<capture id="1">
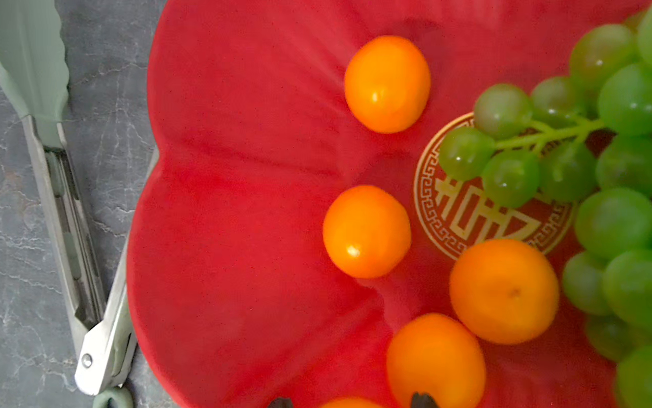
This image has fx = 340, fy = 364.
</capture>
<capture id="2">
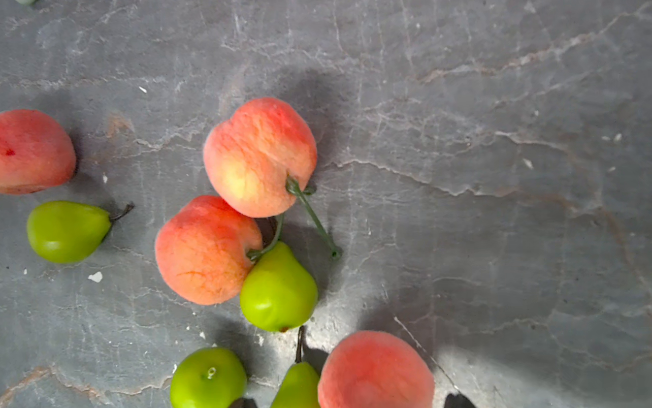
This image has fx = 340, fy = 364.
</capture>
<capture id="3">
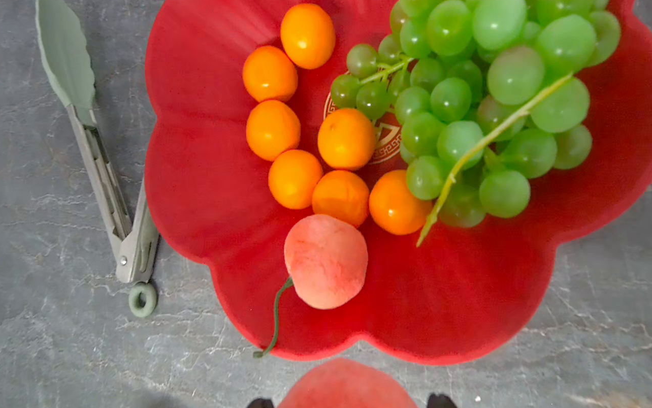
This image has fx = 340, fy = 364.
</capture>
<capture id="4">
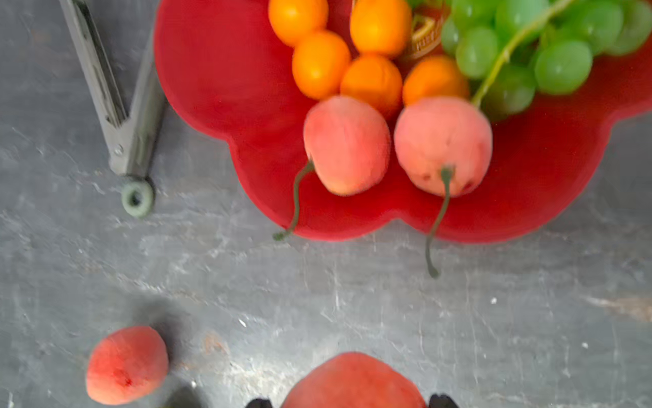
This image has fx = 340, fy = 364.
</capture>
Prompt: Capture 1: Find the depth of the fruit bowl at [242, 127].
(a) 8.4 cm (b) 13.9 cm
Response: b

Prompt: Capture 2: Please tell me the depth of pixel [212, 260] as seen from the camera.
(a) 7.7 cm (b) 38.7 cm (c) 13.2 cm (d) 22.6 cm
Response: c

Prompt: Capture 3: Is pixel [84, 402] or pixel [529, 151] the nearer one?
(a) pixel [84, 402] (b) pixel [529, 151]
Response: b

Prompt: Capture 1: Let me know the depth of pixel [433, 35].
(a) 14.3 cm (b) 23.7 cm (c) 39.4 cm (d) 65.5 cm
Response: a

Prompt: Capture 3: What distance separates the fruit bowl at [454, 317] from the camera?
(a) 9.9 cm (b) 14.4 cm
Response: b

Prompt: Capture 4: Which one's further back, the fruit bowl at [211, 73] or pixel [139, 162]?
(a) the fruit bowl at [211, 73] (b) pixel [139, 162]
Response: b

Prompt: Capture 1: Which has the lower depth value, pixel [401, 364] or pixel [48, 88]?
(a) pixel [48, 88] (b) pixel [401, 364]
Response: b

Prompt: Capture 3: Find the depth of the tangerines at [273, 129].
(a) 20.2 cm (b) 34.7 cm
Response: a

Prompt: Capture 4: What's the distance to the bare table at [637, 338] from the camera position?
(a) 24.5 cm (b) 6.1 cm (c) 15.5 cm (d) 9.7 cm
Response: c

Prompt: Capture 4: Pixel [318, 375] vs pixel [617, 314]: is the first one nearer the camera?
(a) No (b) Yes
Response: b

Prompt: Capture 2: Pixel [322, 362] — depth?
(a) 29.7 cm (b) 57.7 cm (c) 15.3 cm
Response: c

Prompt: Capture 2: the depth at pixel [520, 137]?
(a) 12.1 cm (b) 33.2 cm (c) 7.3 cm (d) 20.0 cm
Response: a

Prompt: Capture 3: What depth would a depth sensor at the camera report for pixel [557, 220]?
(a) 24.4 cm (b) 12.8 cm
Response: b

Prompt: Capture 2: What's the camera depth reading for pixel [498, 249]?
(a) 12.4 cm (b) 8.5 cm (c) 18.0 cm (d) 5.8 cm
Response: a

